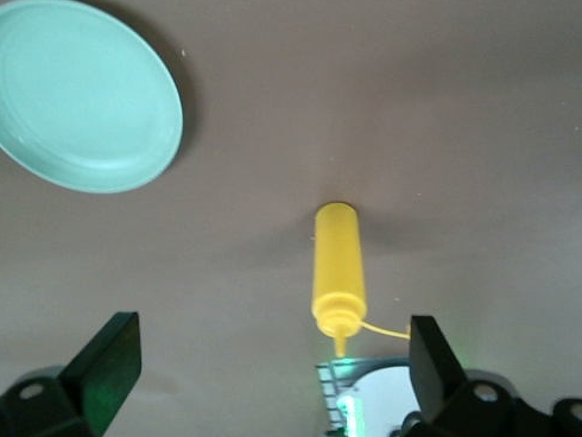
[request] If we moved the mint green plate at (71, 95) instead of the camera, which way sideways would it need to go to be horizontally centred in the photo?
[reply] right
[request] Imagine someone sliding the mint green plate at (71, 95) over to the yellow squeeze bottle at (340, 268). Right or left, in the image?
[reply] right
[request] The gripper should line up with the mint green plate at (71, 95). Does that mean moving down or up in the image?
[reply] up
